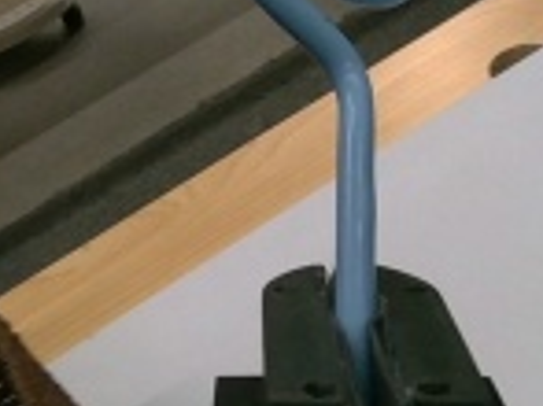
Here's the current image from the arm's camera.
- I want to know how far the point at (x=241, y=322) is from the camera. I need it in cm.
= 44.8
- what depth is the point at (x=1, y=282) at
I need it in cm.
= 137.6
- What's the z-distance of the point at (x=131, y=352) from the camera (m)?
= 0.454
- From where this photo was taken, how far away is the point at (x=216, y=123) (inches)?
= 59.6
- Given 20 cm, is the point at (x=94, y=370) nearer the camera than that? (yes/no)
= no
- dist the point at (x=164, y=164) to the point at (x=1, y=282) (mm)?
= 356
